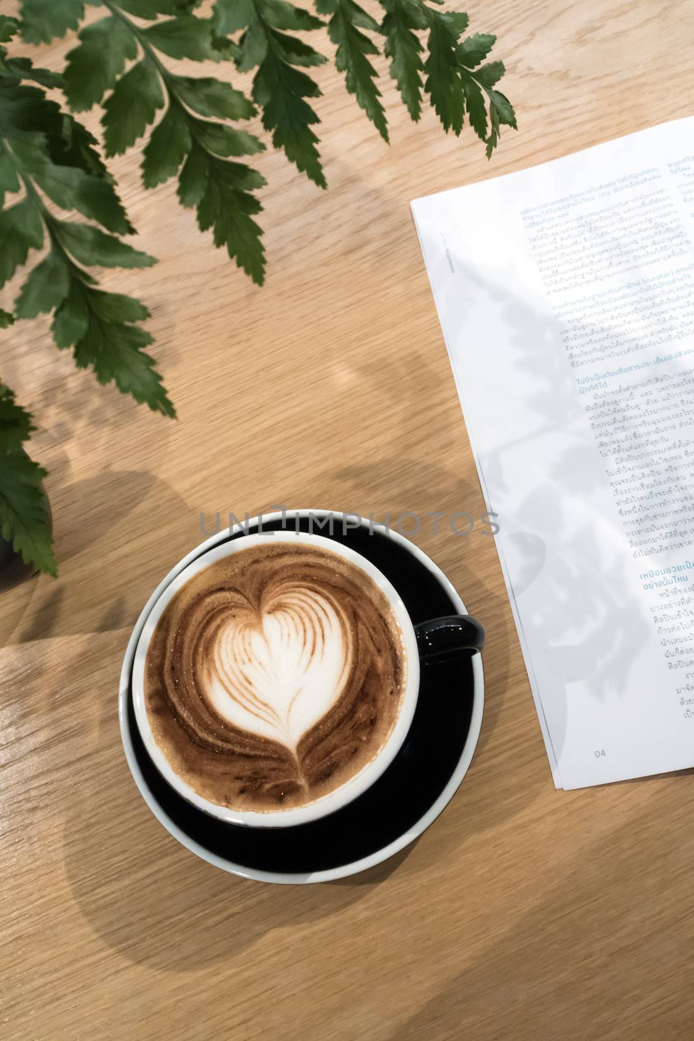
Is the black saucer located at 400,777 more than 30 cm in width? No.
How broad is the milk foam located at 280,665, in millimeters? About 61 mm.
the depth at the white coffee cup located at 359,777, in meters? About 0.396 m.
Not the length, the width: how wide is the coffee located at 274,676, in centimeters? About 9.9 cm.
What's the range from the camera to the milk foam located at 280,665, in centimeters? About 41.7 cm.
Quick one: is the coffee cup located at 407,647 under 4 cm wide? No.
